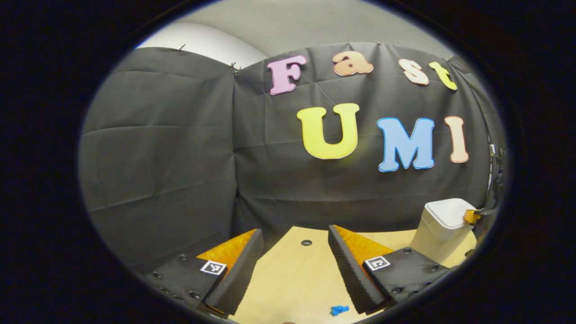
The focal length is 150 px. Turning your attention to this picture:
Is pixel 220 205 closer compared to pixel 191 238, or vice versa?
pixel 191 238

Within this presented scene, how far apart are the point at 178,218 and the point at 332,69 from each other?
4.268ft

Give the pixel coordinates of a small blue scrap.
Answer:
[339, 310]

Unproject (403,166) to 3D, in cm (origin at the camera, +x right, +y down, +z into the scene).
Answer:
(56.9, 1.3, 55.3)

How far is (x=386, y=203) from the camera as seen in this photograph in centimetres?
60.8

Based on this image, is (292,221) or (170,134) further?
(292,221)

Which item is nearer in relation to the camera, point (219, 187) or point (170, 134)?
point (170, 134)

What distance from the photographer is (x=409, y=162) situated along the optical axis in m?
0.531

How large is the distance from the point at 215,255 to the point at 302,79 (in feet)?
3.076

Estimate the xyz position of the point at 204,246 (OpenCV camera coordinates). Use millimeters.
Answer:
(-550, 605, 665)

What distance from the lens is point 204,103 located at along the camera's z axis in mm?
742

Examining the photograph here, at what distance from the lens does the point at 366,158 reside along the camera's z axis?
64.3 centimetres

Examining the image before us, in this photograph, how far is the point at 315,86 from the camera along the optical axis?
700 mm

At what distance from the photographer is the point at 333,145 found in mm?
703

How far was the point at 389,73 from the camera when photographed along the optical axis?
489mm

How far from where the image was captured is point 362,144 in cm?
64.2

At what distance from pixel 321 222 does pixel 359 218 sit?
222 mm

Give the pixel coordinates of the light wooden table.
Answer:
(292, 279)

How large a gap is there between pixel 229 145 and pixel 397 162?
1.037m
